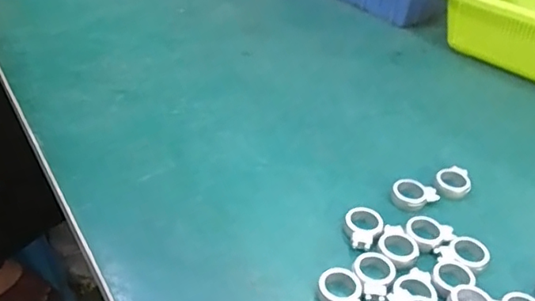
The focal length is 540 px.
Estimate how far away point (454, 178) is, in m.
0.416
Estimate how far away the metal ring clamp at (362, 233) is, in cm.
36.9
